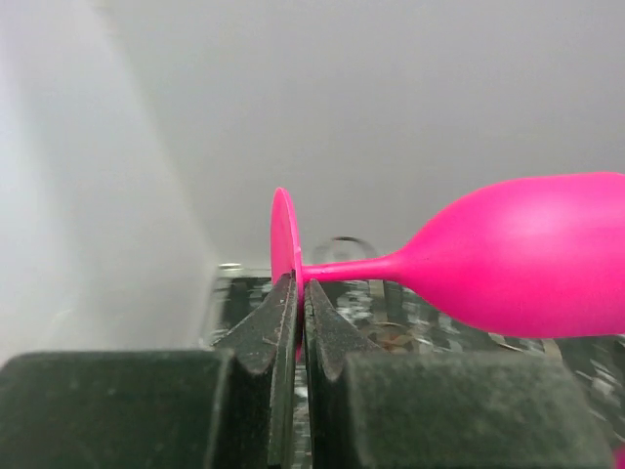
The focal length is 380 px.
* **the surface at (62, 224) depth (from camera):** 0.40 m
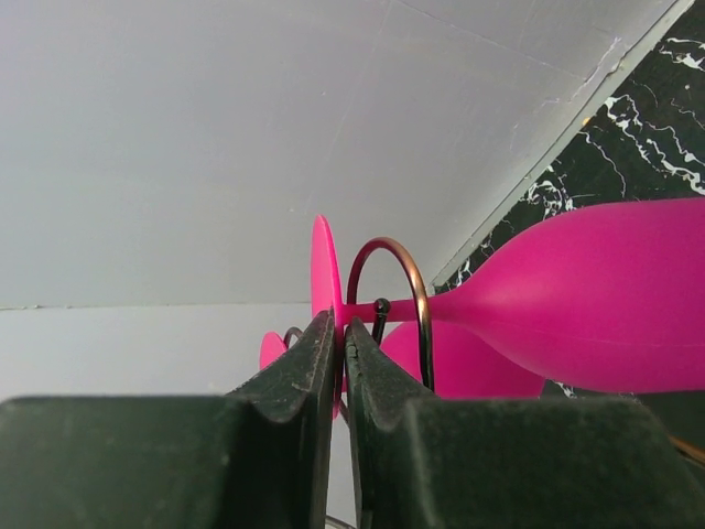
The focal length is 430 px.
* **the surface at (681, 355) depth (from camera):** 0.15 m
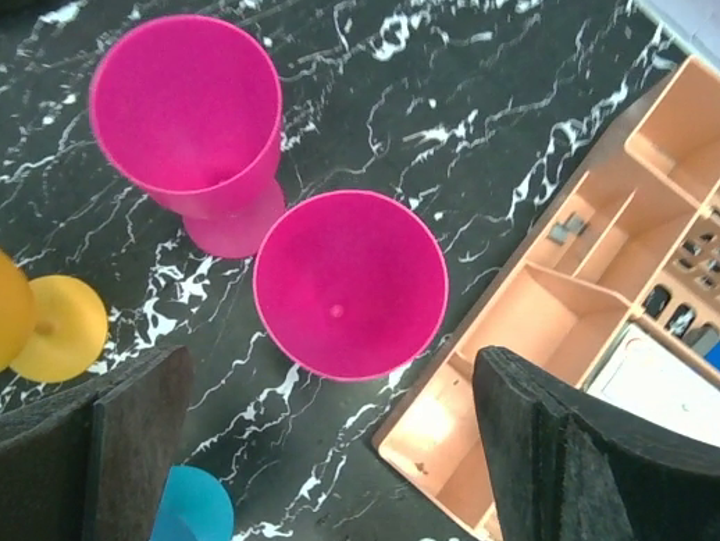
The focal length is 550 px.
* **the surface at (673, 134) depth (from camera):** 0.42 m
